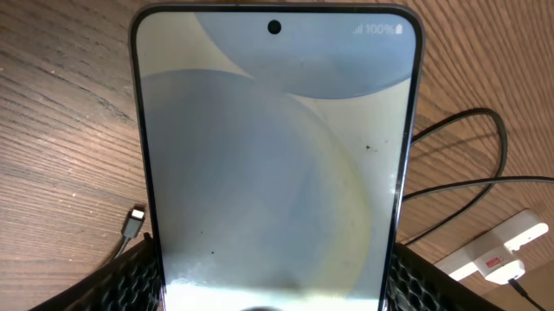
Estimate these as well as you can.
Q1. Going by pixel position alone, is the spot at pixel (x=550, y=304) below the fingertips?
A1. Yes.

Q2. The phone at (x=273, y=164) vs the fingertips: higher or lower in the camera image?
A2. In the camera image, the phone at (x=273, y=164) appears higher than the fingertips.

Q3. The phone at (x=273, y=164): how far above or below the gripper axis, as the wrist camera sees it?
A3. I'd say 3.6 centimeters up.

